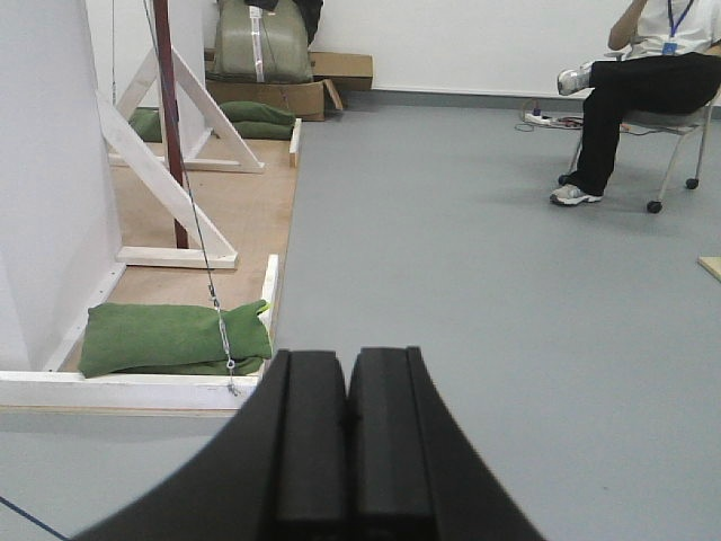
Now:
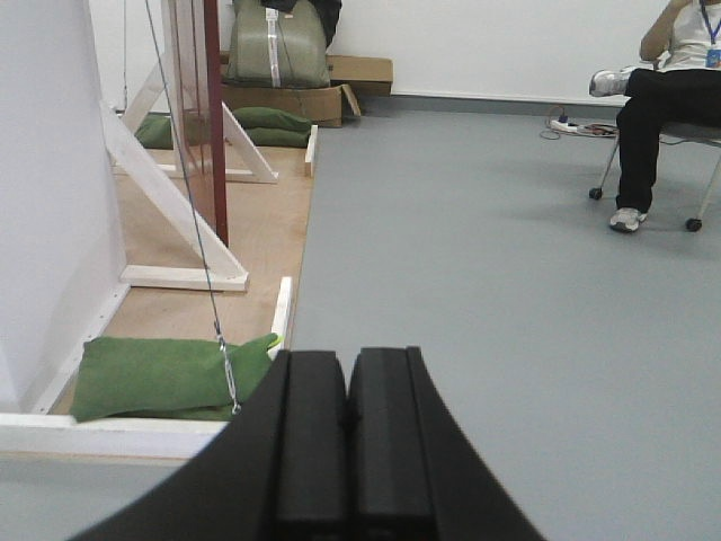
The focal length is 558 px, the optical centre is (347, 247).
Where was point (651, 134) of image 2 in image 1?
[613, 120]
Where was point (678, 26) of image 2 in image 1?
[643, 19]
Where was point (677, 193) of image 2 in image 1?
[641, 178]
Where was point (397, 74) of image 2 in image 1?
[377, 70]
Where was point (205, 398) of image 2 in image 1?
[201, 355]
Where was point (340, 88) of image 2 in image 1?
[323, 83]
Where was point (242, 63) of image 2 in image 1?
[227, 59]
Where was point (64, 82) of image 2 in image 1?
[66, 72]
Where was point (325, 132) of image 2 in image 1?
[308, 125]
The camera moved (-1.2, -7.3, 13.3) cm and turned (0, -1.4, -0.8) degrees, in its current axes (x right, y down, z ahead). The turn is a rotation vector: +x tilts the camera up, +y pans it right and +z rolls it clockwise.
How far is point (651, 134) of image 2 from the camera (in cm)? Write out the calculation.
In image 1: (613, 120)
Lens distortion: small
With the camera's turn undone = (613, 120) rotated by (0, 1.4, 0.8) degrees = (632, 122)
Parallax in x = 632 - 651 = -19 px
Pixels from centre = 632 - 347 = 285 px
Depth = (focal length * move right - pixels from centre * move ahead) / parallax = (558 * (-1.2) - 285 * 13.3) / (-19) = (-669.6 - 3790.5) / (-19) = -4460.1 / (-19) = 234.7 cm
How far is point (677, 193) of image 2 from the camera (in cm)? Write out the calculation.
In image 1: (641, 178)
Lens distortion: small
With the camera's turn undone = (641, 178) rotated by (0, 1.4, 0.8) degrees = (660, 181)
Parallax in x = 660 - 677 = -17 px
Pixels from centre = 660 - 347 = 313 px
Depth = (focal length * move right - pixels from centre * move ahead) / parallax = (558 * (-1.2) - 313 * 13.3) / (-17) = (-669.6 - 4162.9) / (-17) = -4832.5 / (-17) = 284.3 cm
